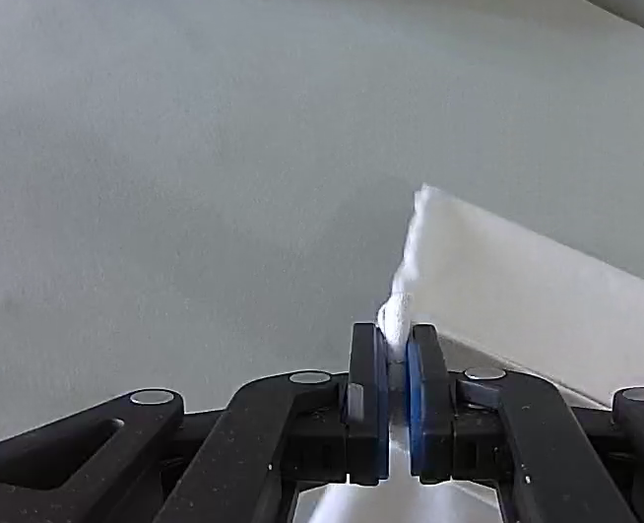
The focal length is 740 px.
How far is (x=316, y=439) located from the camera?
0.099 metres

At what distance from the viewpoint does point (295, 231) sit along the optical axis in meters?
0.329

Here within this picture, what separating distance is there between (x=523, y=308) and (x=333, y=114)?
0.489ft

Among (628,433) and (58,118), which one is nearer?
(628,433)

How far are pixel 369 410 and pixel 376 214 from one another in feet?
0.814

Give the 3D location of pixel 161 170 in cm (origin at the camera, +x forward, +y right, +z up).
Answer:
(33.5, -7.5, 4.1)

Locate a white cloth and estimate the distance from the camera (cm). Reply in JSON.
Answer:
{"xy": [635, 355], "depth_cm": 32.3}

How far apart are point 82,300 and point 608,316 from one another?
24.0 centimetres

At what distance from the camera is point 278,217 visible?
1.092 ft

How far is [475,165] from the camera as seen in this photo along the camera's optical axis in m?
0.390

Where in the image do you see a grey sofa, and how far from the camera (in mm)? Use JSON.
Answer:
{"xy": [153, 108], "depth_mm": 363}

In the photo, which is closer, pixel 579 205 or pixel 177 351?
pixel 177 351

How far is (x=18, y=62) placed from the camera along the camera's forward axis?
0.360 meters

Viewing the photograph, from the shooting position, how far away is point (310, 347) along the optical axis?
286 millimetres

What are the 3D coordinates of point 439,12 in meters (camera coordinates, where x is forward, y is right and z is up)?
(0.482, 0.080, 0.172)

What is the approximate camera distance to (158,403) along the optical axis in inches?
3.91

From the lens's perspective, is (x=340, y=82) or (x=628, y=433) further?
(x=340, y=82)

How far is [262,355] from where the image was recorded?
277 millimetres

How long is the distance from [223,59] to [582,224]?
22.2cm
